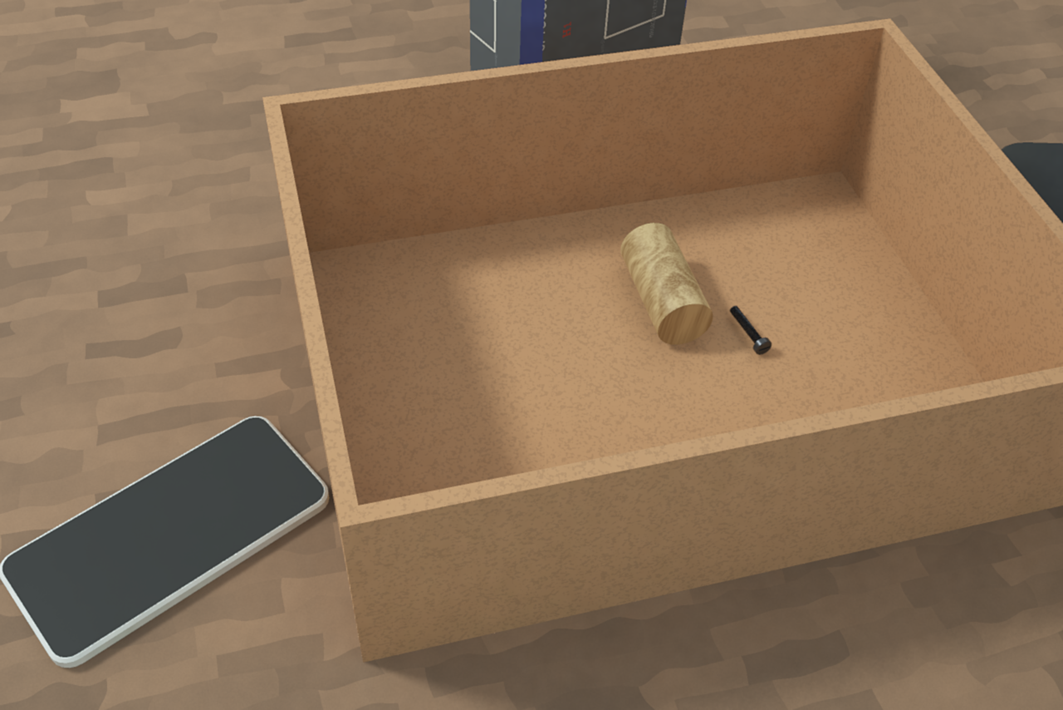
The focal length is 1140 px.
The z-distance from the camera to the bolt seen at <751, 331> is 69.6 cm.
Of the cylinder seen at <666, 284> and the phone seen at <160, 539>, the camera is closer to the phone.
From the lens, the spot at pixel <965, 377> is about 68.7 cm away.
The estimated depth of the spot at pixel <533, 485> from the camera is 48.2 cm.
Out of the spot at pixel <823, 288> and the spot at pixel <1013, 480>, the one further from the camera is the spot at pixel <823, 288>.
